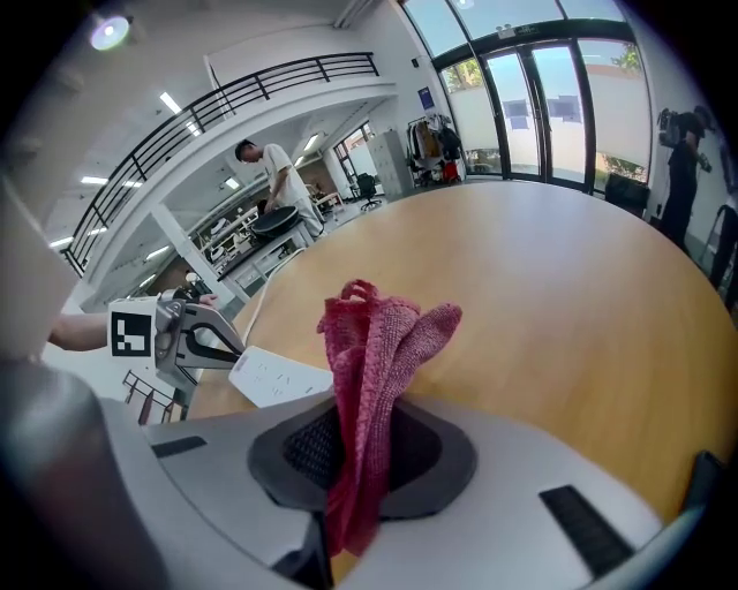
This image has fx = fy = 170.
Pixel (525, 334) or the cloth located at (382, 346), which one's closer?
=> It looks like the cloth located at (382, 346) is nearer.
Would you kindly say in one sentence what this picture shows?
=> It shows a wide-angle view from a gripper holding a piece of fabric above a table in a large indoor workspace.
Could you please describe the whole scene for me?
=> A gripper holds a bunched reddish-pink cloth over a round wooden table, with a white power strip and another gripper bearing a black-and-white marker to the left. Behind the table is a bright, high-ceilinged room with a railed upper level, glass doors and a rack of clothes. A person in a light top stands on the left, and a person in dark clothes is on the right.
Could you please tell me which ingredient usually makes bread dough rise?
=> Yeast
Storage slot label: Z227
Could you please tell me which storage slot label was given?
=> Z227
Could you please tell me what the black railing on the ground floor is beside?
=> The black railing is on the upper level.
